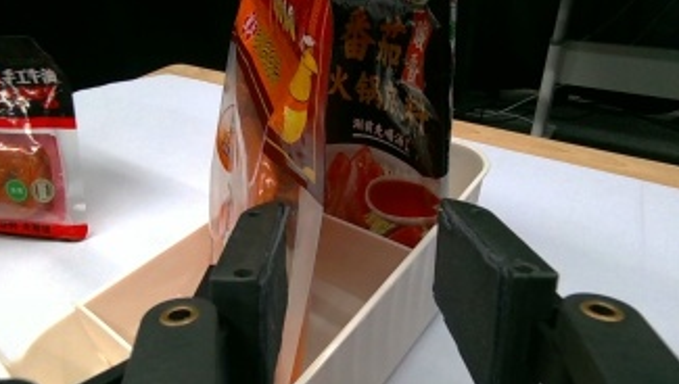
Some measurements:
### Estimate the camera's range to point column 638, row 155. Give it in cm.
approx. 167.8 centimetres

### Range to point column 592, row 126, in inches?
approx. 73.6 inches

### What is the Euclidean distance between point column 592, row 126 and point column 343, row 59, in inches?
approx. 75.9 inches

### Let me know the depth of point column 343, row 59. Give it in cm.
approx. 24.3 centimetres

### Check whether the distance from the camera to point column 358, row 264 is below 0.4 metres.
yes

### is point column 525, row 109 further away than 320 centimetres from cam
no

